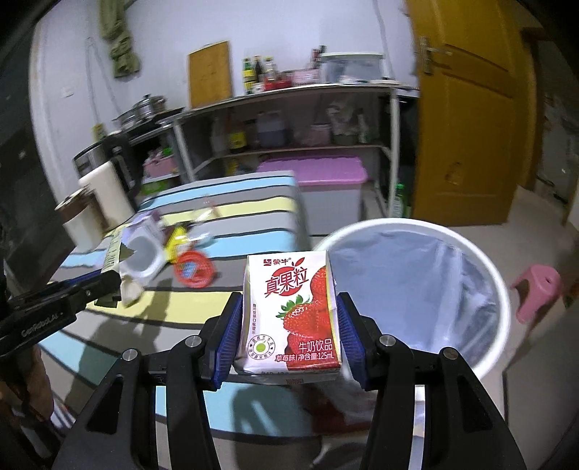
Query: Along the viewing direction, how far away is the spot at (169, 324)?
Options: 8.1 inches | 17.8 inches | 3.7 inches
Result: 8.1 inches
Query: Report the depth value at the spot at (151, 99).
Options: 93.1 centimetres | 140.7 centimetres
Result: 93.1 centimetres
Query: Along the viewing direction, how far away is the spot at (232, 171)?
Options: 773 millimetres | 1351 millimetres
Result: 1351 millimetres
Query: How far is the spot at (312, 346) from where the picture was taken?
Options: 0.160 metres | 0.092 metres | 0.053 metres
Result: 0.092 metres
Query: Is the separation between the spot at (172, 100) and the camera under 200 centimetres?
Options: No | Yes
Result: Yes
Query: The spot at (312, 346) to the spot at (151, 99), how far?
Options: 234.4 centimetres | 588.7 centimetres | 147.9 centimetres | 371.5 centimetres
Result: 147.9 centimetres
